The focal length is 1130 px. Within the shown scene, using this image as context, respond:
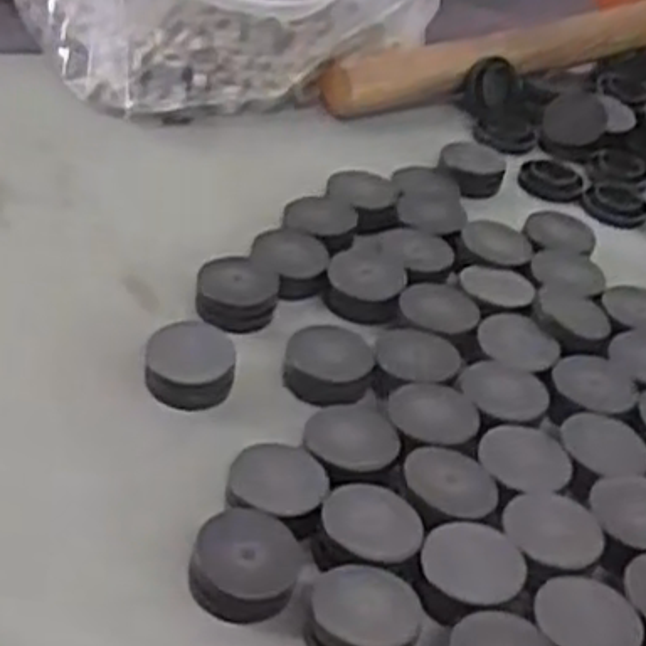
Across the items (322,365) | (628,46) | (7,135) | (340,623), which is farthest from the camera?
(628,46)

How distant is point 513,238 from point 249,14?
0.203 m

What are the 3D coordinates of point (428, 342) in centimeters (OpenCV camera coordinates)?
(4.1, 0.8, 45.1)

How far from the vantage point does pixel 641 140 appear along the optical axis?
0.634 metres

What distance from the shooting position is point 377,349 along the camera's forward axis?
0.446m

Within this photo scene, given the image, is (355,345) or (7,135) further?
(7,135)

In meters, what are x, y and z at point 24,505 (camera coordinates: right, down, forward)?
(-0.100, 0.061, 0.371)

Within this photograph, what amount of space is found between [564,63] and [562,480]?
0.361 m

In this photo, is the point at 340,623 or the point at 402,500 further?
the point at 402,500

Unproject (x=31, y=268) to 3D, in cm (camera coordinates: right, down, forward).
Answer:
(-12.5, -2.3, 47.6)

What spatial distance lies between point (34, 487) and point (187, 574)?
0.067 m

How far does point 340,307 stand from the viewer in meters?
0.472

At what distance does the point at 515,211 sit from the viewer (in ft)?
1.879

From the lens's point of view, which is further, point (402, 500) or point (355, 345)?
point (355, 345)

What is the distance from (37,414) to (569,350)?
0.212 m

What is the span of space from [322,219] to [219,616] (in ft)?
0.705

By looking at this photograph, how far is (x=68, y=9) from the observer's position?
2.021ft

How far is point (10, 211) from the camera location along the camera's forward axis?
1.634ft

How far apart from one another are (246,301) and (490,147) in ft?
0.702

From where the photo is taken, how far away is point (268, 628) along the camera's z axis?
343 mm

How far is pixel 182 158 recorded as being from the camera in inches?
21.75

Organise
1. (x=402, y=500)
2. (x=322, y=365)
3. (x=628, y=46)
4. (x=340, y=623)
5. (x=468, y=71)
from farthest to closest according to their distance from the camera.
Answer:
(x=628, y=46) → (x=468, y=71) → (x=322, y=365) → (x=402, y=500) → (x=340, y=623)

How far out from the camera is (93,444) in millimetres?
396
